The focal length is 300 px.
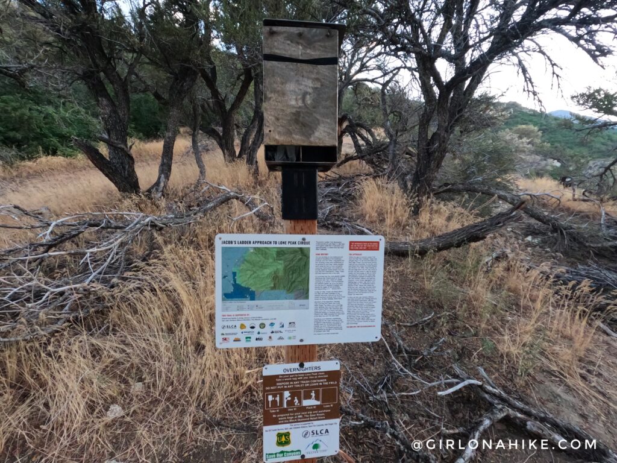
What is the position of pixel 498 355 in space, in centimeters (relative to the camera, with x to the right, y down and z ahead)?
(160, 104, 252)

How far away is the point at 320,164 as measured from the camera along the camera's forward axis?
4.31 feet

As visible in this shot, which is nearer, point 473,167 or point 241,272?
point 241,272

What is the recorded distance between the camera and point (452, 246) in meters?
3.41

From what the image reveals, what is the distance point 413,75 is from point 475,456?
18.1 feet

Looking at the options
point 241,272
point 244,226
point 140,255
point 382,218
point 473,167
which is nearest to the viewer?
point 241,272

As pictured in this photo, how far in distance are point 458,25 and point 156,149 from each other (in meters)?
13.9

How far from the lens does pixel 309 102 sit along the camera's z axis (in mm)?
1254

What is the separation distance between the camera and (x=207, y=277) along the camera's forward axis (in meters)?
2.79

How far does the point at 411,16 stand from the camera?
13.4 ft

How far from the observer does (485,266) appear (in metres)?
3.61

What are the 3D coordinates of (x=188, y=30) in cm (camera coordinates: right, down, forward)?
(-214, -360, 538)

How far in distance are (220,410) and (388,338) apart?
144 centimetres

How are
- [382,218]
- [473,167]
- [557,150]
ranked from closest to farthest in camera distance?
[382,218] < [473,167] < [557,150]

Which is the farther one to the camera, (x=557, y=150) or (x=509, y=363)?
(x=557, y=150)

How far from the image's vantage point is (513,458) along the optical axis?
1824 mm

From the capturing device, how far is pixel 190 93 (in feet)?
23.4

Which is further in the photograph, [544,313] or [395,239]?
[395,239]

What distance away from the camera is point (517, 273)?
357 cm

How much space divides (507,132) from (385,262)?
1557cm

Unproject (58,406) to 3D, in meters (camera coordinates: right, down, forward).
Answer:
(-1.57, 1.10, 1.89)

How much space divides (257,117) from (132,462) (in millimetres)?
7984

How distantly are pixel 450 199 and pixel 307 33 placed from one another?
19.9 feet
